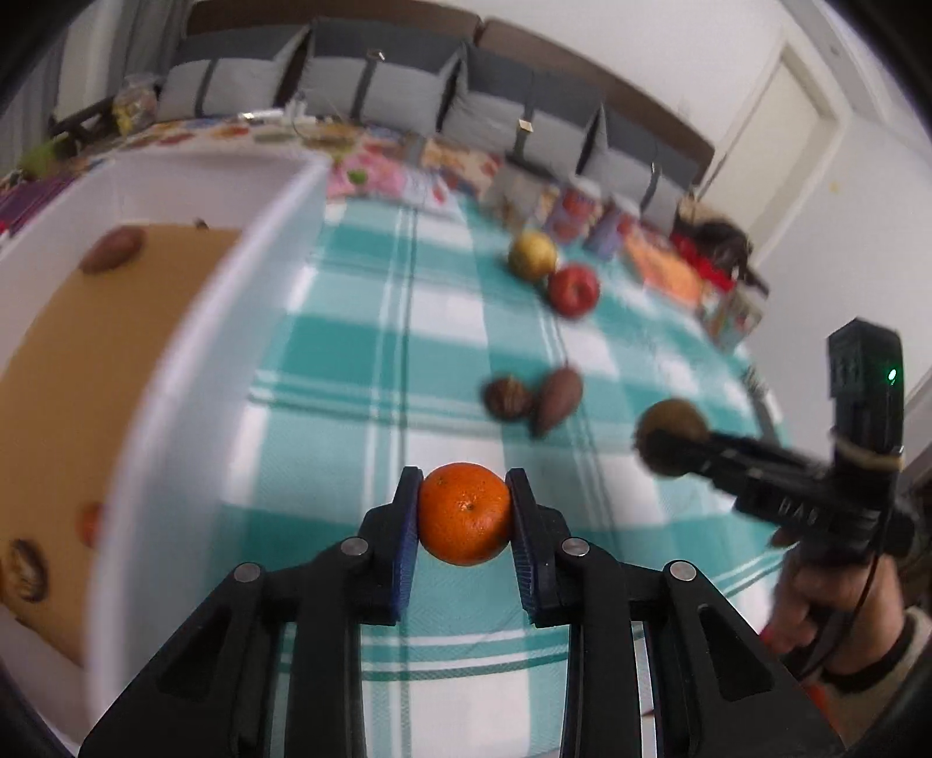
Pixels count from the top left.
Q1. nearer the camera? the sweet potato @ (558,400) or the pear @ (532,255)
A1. the sweet potato

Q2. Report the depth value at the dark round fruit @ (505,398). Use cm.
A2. 29.0 centimeters

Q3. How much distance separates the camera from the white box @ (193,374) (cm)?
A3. 12.6 centimeters

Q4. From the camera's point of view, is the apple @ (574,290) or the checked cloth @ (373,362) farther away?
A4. the apple

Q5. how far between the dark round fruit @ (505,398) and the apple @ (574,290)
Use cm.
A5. 19.5 centimeters

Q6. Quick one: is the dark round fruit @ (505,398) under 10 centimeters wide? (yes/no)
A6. yes

